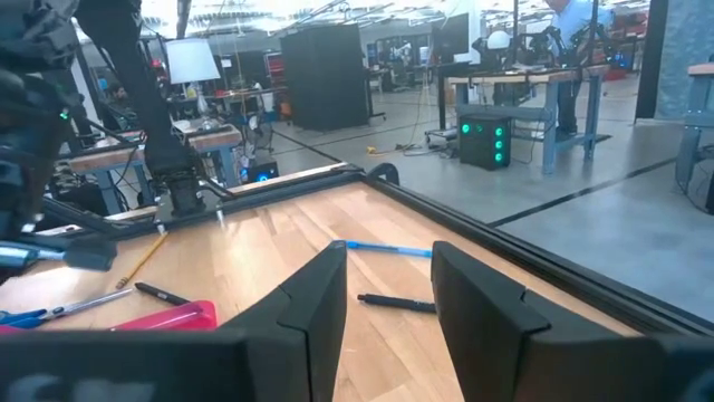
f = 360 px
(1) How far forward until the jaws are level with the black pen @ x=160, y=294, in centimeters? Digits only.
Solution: 28.8
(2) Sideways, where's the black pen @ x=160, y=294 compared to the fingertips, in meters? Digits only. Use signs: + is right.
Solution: -0.261
